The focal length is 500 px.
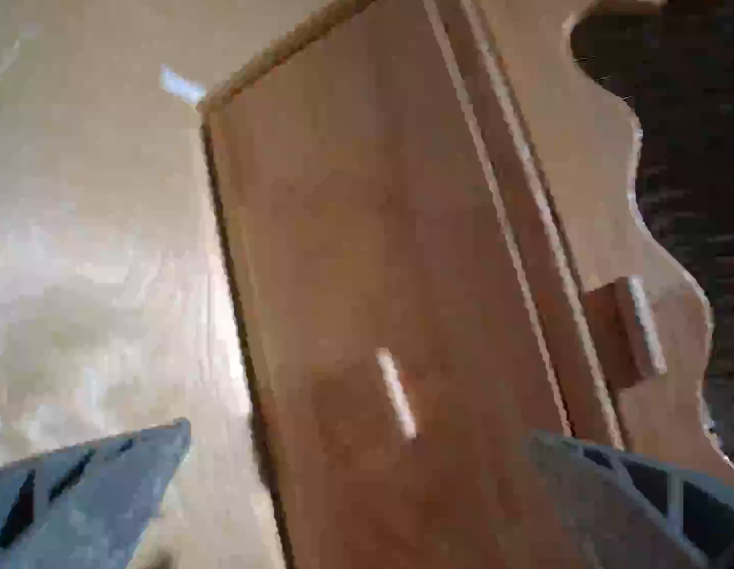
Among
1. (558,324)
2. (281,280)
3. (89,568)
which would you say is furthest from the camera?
(281,280)

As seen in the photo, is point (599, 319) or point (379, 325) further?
point (379, 325)

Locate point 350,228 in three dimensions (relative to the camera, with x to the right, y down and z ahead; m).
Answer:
(-0.008, -0.027, 0.232)

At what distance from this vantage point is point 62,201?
202 millimetres

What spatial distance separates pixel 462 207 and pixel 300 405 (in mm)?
121

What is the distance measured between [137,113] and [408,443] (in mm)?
219

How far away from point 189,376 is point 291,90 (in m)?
0.157

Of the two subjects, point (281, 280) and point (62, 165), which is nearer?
point (62, 165)

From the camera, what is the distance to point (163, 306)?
231mm

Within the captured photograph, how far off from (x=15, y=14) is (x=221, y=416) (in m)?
0.219

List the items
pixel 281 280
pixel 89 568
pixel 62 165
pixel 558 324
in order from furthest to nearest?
pixel 281 280 → pixel 62 165 → pixel 558 324 → pixel 89 568

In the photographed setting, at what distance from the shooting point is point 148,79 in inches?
10.67

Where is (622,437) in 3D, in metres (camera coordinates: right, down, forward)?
(0.098, 0.058, 0.180)

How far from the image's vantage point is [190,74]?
30.5cm

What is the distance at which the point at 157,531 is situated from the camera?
0.622 ft

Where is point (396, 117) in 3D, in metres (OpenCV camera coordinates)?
(0.013, -0.077, 0.224)

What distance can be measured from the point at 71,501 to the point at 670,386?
0.660ft

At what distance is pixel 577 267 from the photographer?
196 mm

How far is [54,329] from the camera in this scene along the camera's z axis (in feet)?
0.600

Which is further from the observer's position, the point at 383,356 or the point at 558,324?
the point at 383,356

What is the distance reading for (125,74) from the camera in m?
0.256

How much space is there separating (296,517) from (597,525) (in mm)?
189

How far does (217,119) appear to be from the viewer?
0.957 ft
